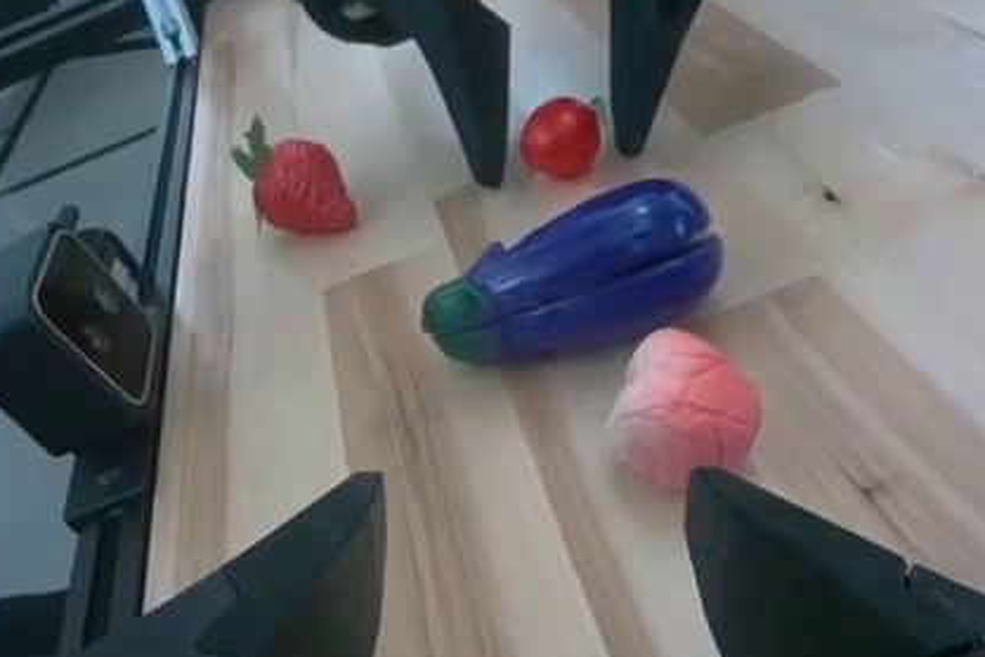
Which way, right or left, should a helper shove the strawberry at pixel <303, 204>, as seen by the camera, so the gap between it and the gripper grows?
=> left
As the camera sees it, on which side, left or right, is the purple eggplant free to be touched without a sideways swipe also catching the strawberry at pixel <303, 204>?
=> right
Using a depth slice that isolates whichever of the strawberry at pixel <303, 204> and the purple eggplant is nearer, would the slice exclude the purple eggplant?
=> no
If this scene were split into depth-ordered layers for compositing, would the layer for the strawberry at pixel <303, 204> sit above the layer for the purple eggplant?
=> no
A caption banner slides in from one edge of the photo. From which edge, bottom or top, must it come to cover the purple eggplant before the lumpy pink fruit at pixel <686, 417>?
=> top
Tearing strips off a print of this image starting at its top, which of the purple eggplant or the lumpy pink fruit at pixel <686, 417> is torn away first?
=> the purple eggplant
